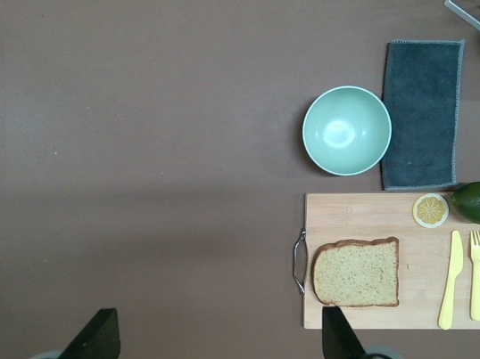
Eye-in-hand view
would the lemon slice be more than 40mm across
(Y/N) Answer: Y
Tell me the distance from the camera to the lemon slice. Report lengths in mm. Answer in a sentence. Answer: The lemon slice is at a depth of 563mm.
